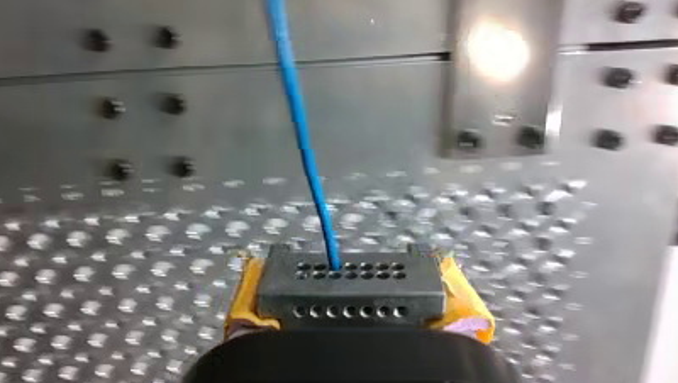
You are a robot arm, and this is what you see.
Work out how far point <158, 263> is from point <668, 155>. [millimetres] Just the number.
267
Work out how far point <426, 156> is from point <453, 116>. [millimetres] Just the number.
24
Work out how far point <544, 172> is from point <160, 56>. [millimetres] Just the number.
195
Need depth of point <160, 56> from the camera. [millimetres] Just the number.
236
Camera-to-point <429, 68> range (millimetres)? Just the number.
242
